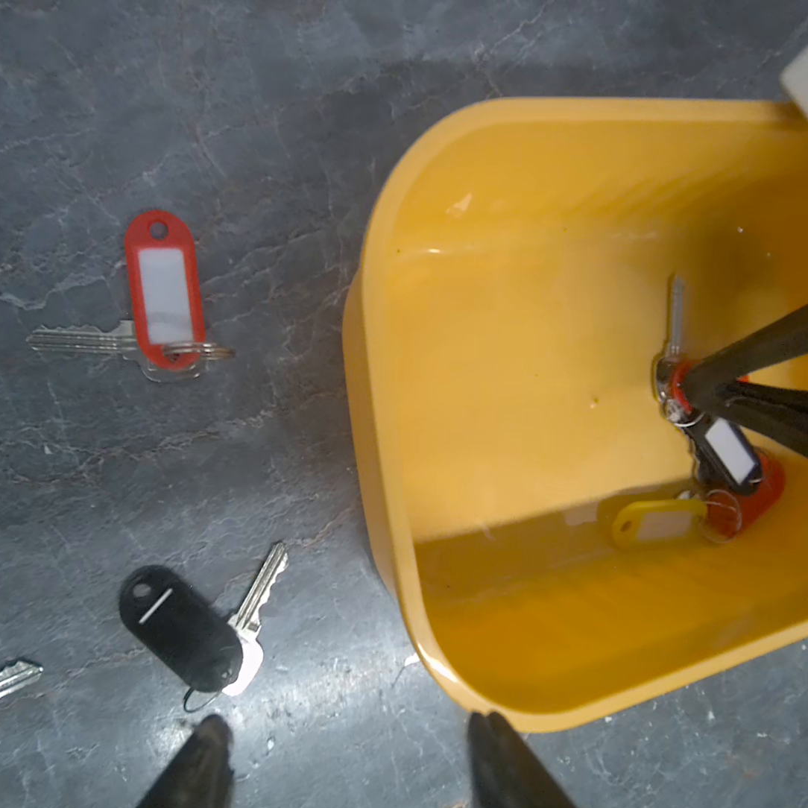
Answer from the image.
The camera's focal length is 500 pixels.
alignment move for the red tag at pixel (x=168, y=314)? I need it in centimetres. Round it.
Left by 6 cm, then up by 5 cm.
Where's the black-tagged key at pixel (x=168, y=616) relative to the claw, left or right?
Left.
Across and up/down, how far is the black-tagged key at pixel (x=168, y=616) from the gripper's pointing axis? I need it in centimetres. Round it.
Left by 6 cm, then down by 4 cm.
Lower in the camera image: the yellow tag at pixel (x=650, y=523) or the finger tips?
The finger tips.
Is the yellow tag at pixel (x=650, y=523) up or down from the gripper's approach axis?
Down.
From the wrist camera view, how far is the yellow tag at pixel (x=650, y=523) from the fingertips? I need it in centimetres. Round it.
19 cm.
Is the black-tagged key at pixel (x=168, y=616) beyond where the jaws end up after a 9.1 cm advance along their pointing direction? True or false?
False.
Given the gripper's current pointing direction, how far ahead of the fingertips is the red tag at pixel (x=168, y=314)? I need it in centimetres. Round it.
11 cm.
